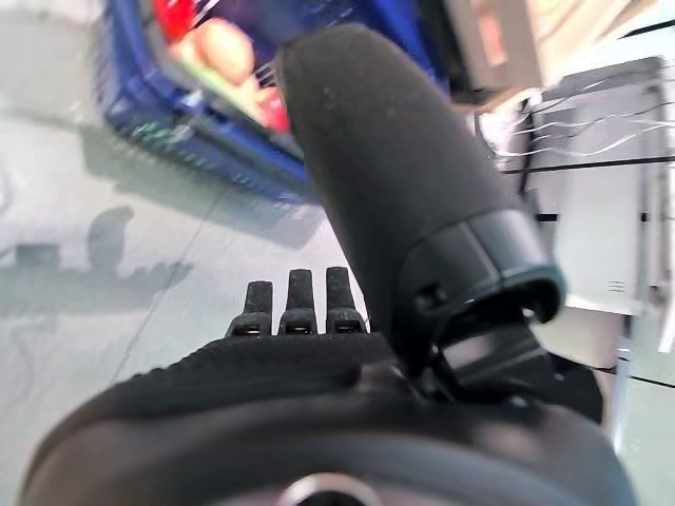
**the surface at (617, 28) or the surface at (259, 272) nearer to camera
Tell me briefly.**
The surface at (617, 28) is closer.

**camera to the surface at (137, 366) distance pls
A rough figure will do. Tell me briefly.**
About 50 centimetres.

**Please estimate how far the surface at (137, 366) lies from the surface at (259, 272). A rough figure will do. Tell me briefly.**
Around 25 centimetres.

